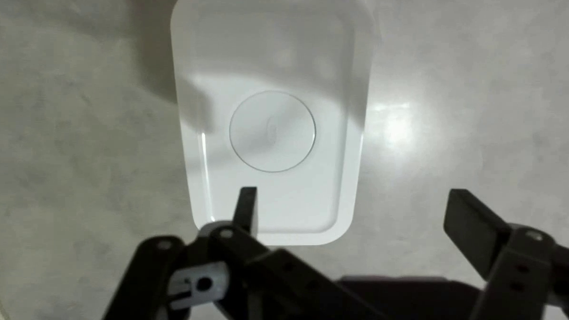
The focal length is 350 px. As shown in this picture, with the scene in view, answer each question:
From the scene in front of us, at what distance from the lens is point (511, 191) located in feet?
1.307

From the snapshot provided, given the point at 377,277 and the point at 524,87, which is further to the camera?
the point at 377,277

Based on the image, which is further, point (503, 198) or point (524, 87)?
point (503, 198)

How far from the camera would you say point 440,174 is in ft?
1.279

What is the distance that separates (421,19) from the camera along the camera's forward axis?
1.061 feet

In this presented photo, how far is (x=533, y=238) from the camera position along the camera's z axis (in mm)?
112

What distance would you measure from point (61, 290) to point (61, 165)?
0.195 metres

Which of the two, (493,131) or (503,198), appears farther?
(503,198)

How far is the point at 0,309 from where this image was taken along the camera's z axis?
0.493 metres

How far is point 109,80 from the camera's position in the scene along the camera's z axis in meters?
0.354

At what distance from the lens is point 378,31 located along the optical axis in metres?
0.329

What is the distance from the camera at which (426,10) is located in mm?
320

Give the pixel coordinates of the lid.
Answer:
[298,202]

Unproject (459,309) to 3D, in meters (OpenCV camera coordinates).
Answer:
(0.043, 0.037, 0.085)

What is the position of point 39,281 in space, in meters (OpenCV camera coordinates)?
(-0.325, 0.162, 0.470)

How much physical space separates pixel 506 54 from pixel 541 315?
33.6 cm

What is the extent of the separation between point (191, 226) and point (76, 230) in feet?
0.467

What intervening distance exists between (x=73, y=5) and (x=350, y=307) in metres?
0.370
